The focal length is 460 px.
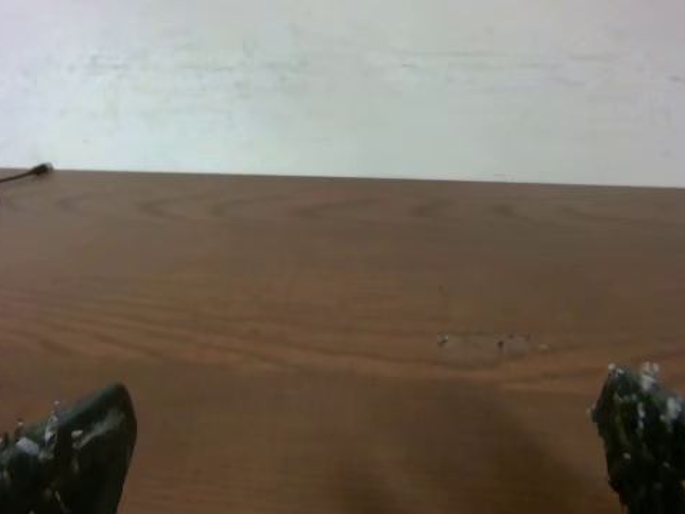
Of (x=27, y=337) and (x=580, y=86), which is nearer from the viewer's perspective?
(x=27, y=337)

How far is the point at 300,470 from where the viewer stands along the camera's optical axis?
0.267 m

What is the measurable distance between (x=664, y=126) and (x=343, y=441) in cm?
51.9

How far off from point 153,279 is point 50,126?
1.215 ft

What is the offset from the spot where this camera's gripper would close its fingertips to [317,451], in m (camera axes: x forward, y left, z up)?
(0.181, 0.017, -0.082)

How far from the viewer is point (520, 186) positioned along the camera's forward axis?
0.580 metres

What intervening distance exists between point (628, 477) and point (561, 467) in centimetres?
20.7

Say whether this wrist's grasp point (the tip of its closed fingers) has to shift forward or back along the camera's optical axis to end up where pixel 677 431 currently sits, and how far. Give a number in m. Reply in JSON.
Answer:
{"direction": "back", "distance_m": 0.024}

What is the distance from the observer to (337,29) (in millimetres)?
529

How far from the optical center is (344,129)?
0.586 metres

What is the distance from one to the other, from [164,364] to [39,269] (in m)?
0.213

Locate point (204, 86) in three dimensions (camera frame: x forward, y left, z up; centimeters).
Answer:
(58.6, 17.3, 21.5)

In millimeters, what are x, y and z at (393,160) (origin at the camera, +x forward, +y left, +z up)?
(596, -66, 124)

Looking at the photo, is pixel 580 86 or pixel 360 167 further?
pixel 360 167

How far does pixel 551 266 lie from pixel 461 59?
0.260 m

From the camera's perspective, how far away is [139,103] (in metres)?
0.610

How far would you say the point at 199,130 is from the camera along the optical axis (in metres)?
0.616

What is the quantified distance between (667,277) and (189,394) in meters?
0.415

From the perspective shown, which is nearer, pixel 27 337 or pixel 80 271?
pixel 27 337

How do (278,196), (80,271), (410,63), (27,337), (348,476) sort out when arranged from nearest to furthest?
(348,476) → (27,337) → (80,271) → (410,63) → (278,196)

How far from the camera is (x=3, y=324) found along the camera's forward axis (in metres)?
0.386

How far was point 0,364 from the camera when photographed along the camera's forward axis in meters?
0.347

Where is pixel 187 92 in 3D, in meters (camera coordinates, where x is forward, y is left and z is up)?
(0.592, 0.197, 0.210)

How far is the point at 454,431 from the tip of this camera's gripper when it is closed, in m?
0.213

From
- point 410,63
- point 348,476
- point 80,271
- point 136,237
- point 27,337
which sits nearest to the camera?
point 348,476

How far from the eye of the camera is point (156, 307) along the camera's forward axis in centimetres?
40.0

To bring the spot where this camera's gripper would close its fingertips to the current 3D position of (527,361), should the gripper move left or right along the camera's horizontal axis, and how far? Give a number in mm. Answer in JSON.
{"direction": "right", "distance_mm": 131}
